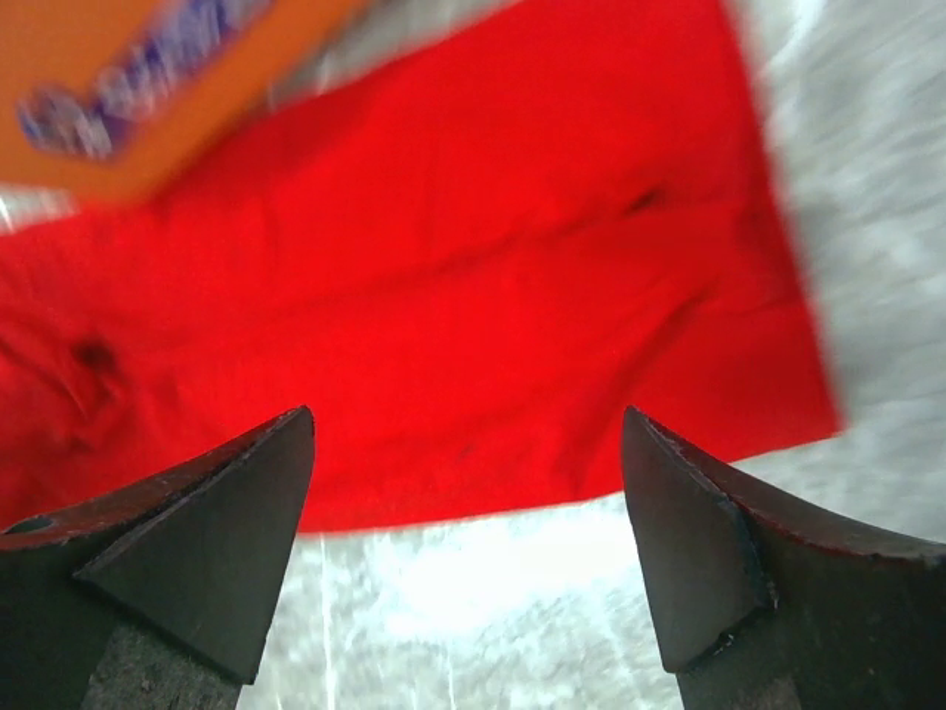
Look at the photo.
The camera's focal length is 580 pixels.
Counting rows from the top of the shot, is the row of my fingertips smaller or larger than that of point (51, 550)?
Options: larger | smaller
smaller
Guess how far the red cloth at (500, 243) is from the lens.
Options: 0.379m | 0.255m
0.255m
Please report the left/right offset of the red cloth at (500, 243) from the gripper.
0.011m right
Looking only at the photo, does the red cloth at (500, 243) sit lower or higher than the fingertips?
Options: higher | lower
higher
